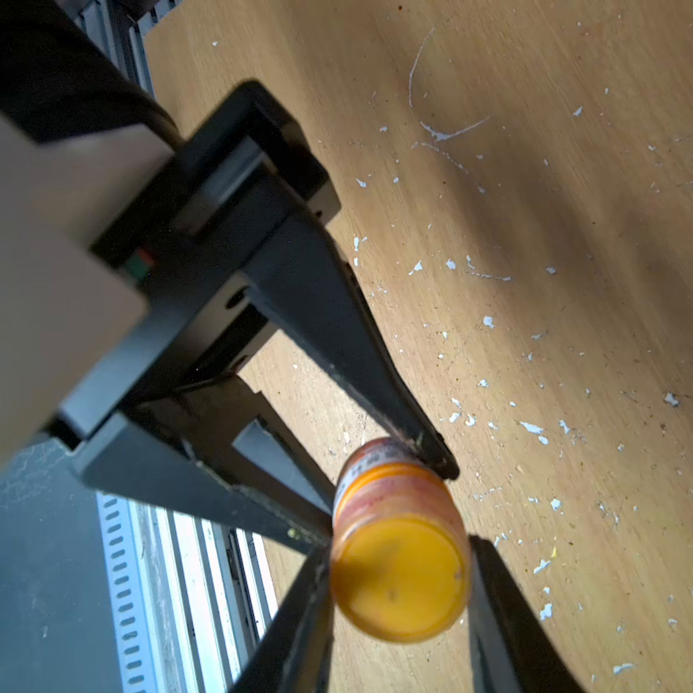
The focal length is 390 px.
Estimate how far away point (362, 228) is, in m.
0.31
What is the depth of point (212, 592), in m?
0.33
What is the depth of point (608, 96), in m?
0.26
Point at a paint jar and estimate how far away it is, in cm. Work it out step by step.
Pixel: (402, 564)
Endpoints: (333, 538), (469, 542)
Span in the image = √((469 - 333)² + (542 - 538)²) = 136 px
Actual span ≈ 2.8 cm
Depth = focal length × actual span / span in the image = 390 × 2.8 / 136 = 8.0 cm
